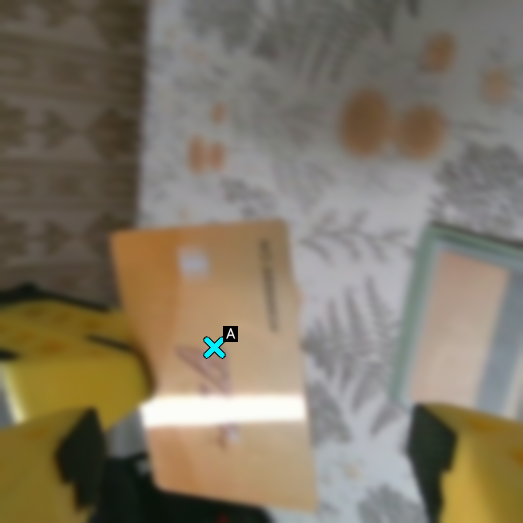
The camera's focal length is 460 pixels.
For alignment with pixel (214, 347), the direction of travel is left.
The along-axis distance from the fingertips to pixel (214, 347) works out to 35 millimetres.
